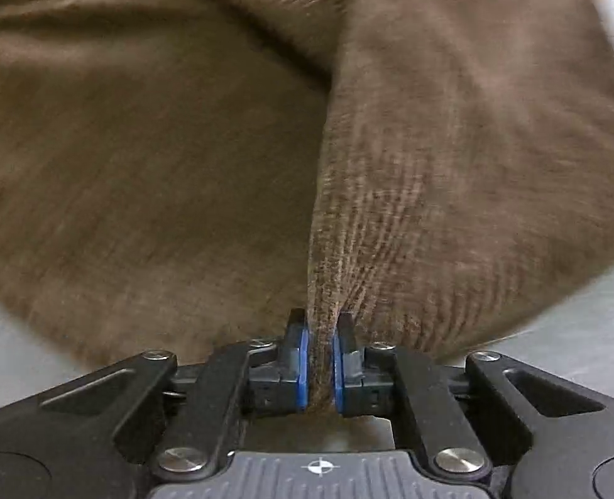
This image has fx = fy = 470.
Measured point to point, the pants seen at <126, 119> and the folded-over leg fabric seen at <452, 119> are 14.9 centimeters apart.
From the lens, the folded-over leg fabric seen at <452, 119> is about 18.7 centimeters away.
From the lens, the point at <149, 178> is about 19.6 centimeters away.
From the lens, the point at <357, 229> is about 17.0 centimeters away.
